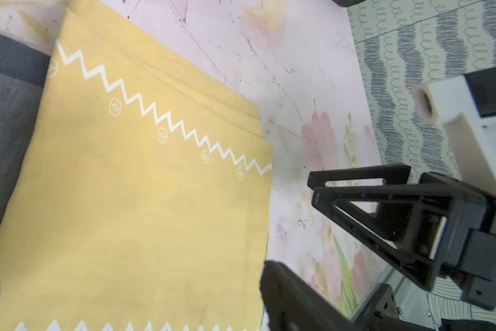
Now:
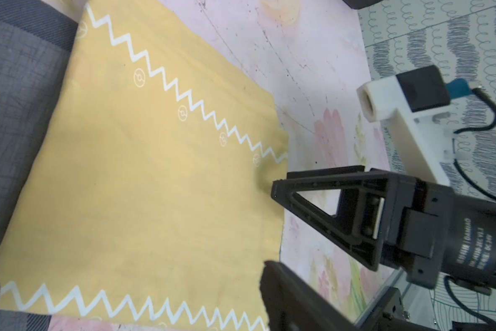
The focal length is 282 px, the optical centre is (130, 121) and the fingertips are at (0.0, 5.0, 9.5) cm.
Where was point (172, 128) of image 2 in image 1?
[151, 152]
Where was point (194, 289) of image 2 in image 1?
[177, 310]
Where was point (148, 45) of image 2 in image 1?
[123, 73]
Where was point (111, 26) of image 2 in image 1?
[83, 60]
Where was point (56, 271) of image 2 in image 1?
[34, 308]
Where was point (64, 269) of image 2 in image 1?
[42, 306]
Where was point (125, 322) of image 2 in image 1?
out of view
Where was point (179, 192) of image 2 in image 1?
[161, 214]
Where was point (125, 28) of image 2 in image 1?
[98, 60]
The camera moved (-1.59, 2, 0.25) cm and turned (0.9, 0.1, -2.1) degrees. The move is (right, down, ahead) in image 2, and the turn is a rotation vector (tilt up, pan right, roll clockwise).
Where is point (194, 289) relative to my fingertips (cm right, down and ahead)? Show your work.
Match in image 1: (177, 310)
Lens distortion: small, but non-square pixels can throw off triangulation
Depth ≈ 19.5 cm
Right of the camera ≈ 4.5 cm
Down from the camera ≈ 10.9 cm
Offset = (right, down, depth) − fingertips = (4.5, 10.9, 19.5) − (0.0, 5.0, 9.5) = (4.5, 5.9, 10.0) cm
Between the fingers? no
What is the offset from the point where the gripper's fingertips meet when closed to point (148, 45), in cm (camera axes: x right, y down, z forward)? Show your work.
Match in image 1: (123, 73)
Lens distortion: small
Without the rotation = (123, 73) rotated by (-0.9, -0.1, 2.1) degrees = (124, 77)
Parallax in y = 77 − 45 = 32 px
Pixels from centre = 77 − 121 = -44 px
Depth = (focal length × move down − pixels from centre × move ahead) / parallax = (282 × 2 − (-44) × 0.25) / 32 = (564 − (-11)) / 32 = 575 / 32 = 18.0 cm
Right of the camera ≈ 1.1 cm
Down from the camera ≈ -4.5 cm
Offset = (right, down, depth) − fingertips = (1.1, -4.5, 18.0) − (0.0, 5.0, 9.5) = (1.1, -9.5, 8.5) cm
Between the fingers? no
